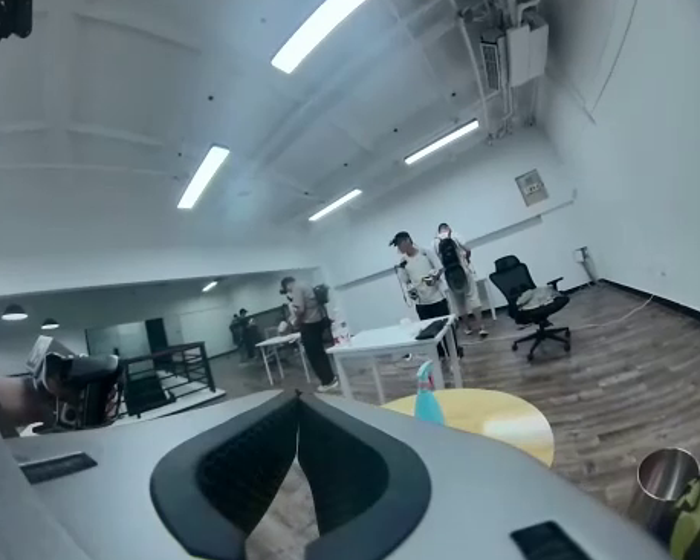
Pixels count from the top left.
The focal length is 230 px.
- camera range to the spot at pixel [482, 205]: 15.8 feet
- less depth (the spot at pixel [451, 187] vs the spot at pixel [317, 322]): the spot at pixel [317, 322]
- closer to camera (the spot at pixel [466, 201] vs the spot at pixel [428, 294]): the spot at pixel [428, 294]
- point-to-point distance the spot at pixel [428, 294]–the spot at pixel [482, 205]: 10.4 feet
- direct distance the spot at pixel [480, 192]–the spot at pixel [503, 219]: 2.5 feet
- est. distance the spot at pixel [466, 201] to the spot at pixel [451, 187]: 1.5 feet
- sensor-to-spot at pixel [480, 192] distance: 15.7 feet
